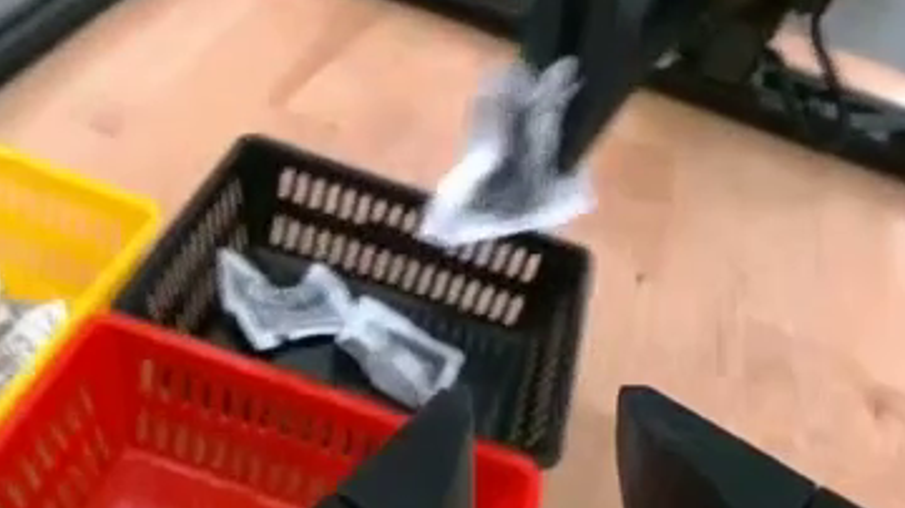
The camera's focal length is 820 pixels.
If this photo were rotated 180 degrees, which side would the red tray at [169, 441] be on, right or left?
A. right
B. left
A. right
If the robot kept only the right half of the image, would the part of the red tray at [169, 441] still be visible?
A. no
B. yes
A. no
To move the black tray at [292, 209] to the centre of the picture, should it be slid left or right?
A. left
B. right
B. right
